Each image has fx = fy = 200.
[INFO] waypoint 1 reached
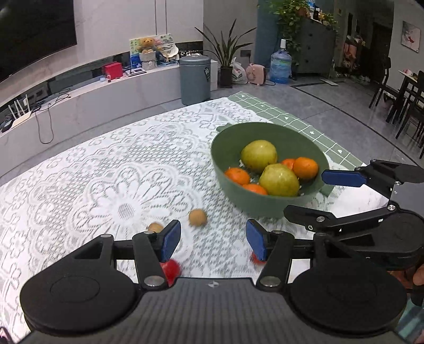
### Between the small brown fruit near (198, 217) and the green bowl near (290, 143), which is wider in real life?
The green bowl

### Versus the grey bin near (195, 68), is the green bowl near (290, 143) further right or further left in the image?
Right

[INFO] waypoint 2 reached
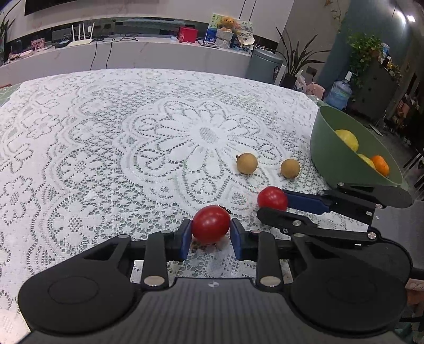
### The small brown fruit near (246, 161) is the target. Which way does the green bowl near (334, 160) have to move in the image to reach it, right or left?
Left

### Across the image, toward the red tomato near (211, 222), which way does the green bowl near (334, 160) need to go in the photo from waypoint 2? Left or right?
Left

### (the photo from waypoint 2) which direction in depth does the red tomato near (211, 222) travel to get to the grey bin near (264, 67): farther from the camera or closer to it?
Farther

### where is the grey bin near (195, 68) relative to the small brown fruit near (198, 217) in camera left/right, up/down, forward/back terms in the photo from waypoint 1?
Left by 4.6 inches, up by 34.4 inches, forward by 41.0 inches

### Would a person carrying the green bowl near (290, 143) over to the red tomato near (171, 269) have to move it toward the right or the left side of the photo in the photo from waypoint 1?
Left

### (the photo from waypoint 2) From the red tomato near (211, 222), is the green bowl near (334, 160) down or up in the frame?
Up

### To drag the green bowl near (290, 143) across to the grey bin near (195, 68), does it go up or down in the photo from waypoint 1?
Up

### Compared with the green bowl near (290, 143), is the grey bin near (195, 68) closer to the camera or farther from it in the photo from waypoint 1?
Farther

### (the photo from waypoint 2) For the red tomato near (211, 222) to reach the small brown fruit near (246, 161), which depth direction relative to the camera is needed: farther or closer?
Farther

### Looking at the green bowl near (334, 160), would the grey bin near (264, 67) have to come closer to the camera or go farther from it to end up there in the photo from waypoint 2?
Closer

